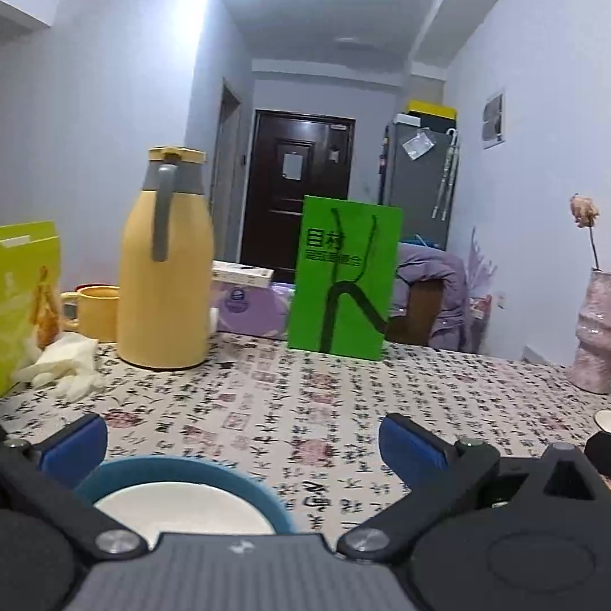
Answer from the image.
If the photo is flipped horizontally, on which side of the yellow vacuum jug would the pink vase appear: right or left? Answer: left
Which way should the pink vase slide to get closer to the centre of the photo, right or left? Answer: left
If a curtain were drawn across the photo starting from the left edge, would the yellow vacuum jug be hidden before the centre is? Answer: yes
